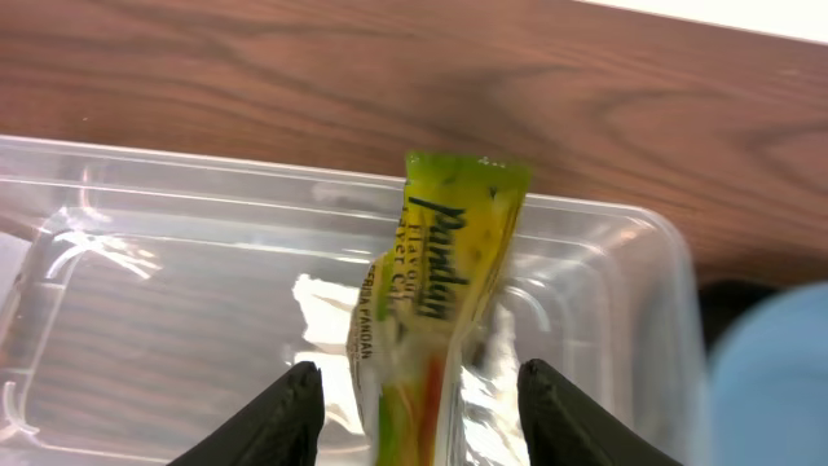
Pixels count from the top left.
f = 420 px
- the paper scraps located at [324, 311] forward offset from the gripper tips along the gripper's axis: 12.2 centimeters
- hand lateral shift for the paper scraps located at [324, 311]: 5.2 centimeters to the left
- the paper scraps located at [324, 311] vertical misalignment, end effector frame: 7.1 centimeters down
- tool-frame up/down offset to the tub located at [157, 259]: 4.9 centimeters down
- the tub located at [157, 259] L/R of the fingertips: left
